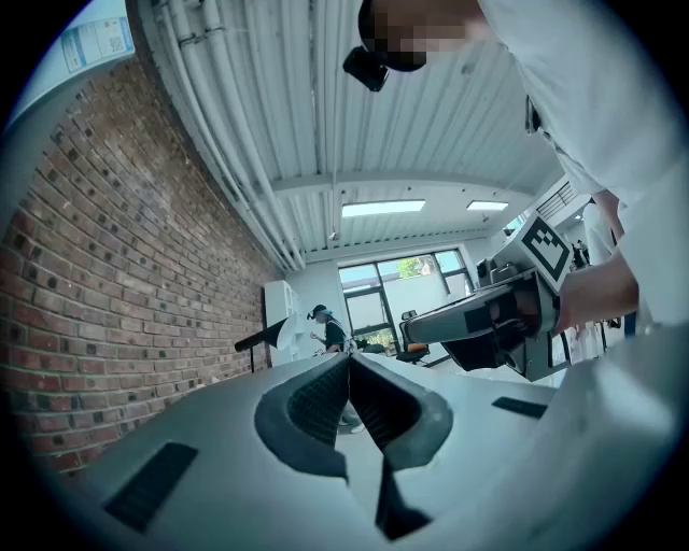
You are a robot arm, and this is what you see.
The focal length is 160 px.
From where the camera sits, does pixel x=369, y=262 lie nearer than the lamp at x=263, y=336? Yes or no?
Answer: No.
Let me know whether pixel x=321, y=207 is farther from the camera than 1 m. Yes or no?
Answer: Yes.
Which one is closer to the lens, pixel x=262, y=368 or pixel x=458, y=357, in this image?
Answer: Closer: pixel x=458, y=357
